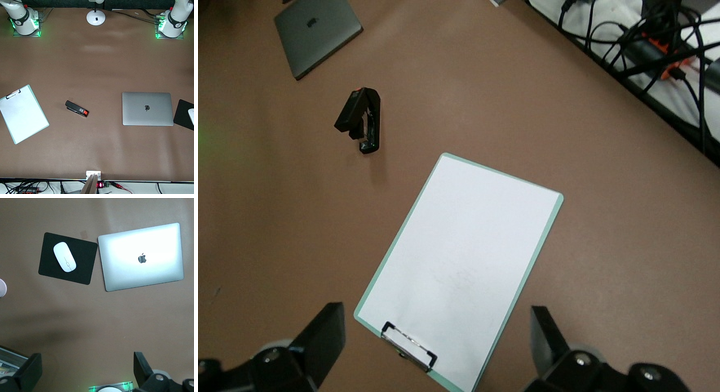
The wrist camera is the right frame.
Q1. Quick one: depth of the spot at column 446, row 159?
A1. ~54.7 cm

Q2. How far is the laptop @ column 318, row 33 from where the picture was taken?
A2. ~81.1 cm

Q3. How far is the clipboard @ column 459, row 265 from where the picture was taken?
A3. ~47.0 cm

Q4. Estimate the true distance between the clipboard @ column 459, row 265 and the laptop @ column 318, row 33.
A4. ~72.8 cm

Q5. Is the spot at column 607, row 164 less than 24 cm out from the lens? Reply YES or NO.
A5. NO

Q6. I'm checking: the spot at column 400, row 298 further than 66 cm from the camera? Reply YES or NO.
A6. NO

